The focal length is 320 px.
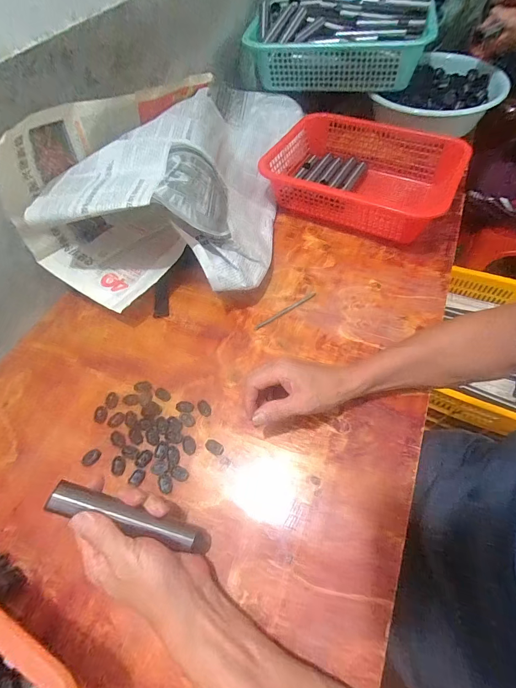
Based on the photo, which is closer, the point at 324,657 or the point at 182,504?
the point at 324,657

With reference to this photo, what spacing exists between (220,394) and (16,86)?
1.533 feet

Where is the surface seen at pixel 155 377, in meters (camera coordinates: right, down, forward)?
(-0.142, 0.044, 0.476)

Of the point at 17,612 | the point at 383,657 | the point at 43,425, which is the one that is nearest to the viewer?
the point at 383,657

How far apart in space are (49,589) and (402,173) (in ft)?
2.678

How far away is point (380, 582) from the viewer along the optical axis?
0.329 metres

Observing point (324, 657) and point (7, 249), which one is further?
point (7, 249)

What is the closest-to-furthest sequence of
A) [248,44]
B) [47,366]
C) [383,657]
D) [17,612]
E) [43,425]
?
[383,657] < [17,612] < [43,425] < [47,366] < [248,44]

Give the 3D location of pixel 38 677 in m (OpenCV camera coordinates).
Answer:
(-0.155, 0.237, 0.270)

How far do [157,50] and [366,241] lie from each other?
503 mm

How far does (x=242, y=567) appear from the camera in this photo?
0.354 metres

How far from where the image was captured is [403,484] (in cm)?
36.7

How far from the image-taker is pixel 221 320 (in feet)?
1.689

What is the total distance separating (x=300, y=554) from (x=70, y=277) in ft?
1.592

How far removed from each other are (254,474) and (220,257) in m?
0.291

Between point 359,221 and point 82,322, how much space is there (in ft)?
1.638

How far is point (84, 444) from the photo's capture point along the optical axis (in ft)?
1.436

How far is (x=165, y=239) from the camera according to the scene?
1.818 feet

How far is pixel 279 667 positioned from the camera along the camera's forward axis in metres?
0.283

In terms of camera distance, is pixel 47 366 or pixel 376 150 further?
pixel 376 150

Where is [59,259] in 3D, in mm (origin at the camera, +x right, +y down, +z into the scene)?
(-306, -135, 520)

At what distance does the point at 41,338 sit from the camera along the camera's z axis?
539 mm

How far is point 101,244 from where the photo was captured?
1.809ft
